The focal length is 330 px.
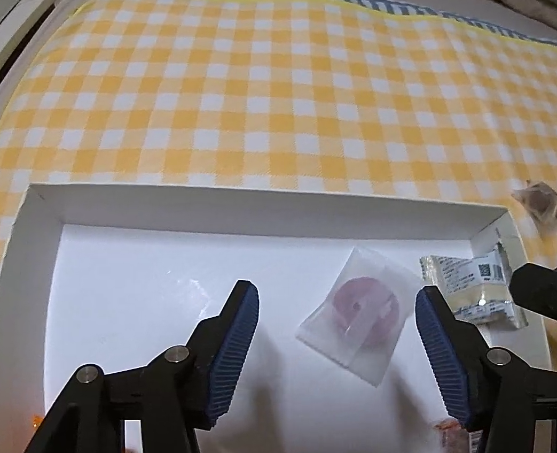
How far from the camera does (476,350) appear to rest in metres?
0.078

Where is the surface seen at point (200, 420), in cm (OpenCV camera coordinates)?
(-2.0, 4.6, 7.1)

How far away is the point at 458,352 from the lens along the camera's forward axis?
0.079m

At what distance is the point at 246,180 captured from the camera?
0.242m

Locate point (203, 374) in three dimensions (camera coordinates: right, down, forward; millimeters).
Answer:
(-20, 37, 80)

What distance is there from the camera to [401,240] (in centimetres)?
22.6

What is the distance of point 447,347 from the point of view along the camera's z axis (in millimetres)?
84

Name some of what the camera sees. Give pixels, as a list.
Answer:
- shallow white cardboard box (256,200)
- yellow-and-white checked cloth (335,89)
- purple ring-shaped sweet (363,312)

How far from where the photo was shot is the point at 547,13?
19.40 inches

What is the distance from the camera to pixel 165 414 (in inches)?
2.56

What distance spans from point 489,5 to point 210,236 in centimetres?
70.4

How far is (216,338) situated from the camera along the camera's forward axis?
9.3 centimetres

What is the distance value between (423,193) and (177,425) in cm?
24.2
